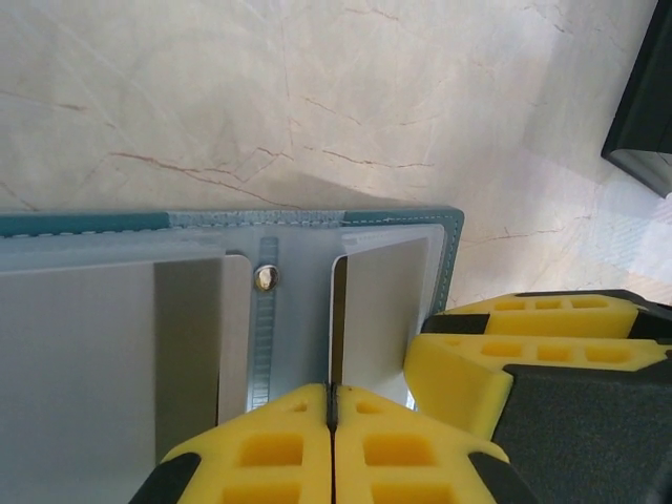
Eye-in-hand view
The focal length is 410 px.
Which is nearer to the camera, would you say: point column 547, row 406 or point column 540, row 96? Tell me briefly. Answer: Point column 547, row 406 is the nearer one.
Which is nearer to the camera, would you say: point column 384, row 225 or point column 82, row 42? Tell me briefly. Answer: Point column 82, row 42 is the nearer one.
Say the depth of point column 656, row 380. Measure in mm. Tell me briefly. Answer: 82 millimeters from the camera.
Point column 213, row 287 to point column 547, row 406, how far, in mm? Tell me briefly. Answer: Roughly 76 millimeters.
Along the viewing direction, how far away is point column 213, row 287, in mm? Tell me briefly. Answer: About 81 millimeters.
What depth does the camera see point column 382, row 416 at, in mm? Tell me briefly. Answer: It's roughly 74 millimeters from the lens.
